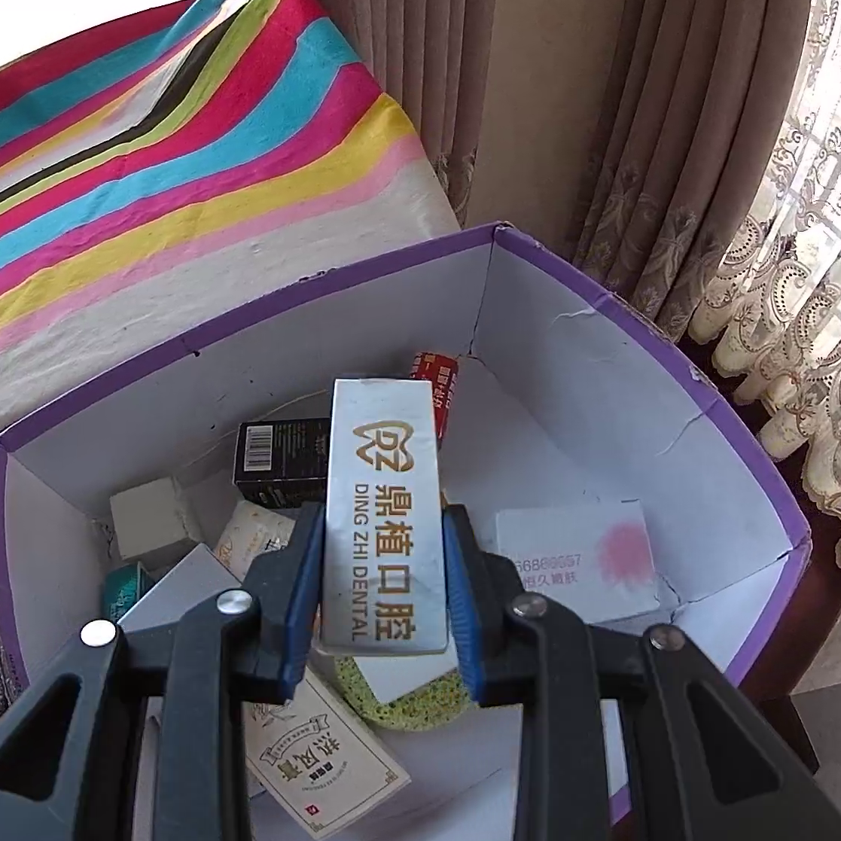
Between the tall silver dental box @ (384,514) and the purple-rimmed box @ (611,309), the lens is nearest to the tall silver dental box.
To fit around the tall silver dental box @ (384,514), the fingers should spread 3 cm.
